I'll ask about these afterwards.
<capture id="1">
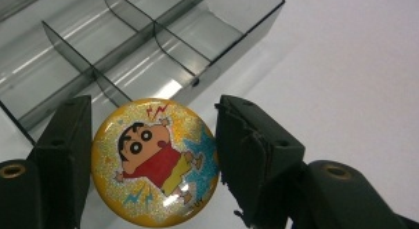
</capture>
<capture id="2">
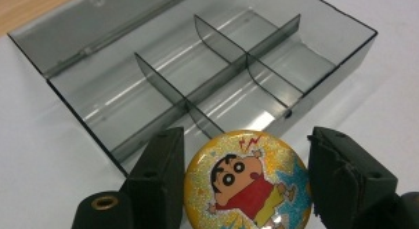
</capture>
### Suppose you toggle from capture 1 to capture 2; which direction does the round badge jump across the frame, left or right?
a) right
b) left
a

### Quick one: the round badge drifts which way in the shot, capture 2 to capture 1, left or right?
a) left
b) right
a

